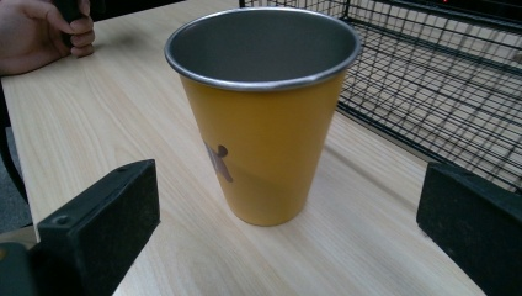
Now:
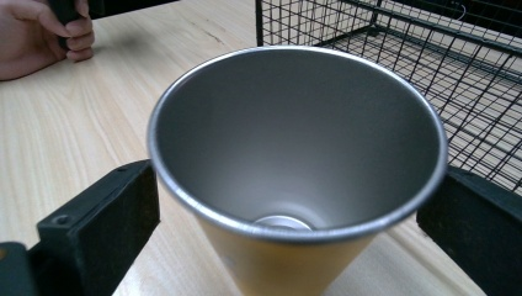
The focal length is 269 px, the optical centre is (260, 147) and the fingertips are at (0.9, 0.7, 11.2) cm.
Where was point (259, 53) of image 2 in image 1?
[241, 13]
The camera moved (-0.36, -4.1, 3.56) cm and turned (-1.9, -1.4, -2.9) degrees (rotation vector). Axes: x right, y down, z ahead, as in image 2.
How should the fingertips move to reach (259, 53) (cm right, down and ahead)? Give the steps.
Match in image 1: (241, 13)
Lens distortion: small
Corrected for the turn = (241, 13) rotated by (1.9, 1.4, 2.9) degrees = (254, 1)
Parallax in y = 1 − 53 = -52 px
Pixels from centre = 1 − 147 = -146 px
Depth = (focal length × move down − pixels from centre × move ahead) ÷ parallax = (269 × (-4.1) − (-146) × 3.56) ÷ (-52) = (-1102.9 − (-519.76)) ÷ (-52) = -583.14 ÷ (-52) = 11.2 cm
Right of the camera = (x − centre x) × depth ÷ focal length = (259 − 260) × 11.2 ÷ 269 = 0.0 cm
Down from the camera = (y − centre y) × depth ÷ focal length = (53 − 147) × 11.2 ÷ 269 = -3.9 cm
Offset = (right, down, depth) − fingertips = (0.0, -3.9, 11.2) − (0.9, 0.7, 11.2) = (-0.9, -4.6, 0.0) cm
Would closing now pinch that exact spot? no
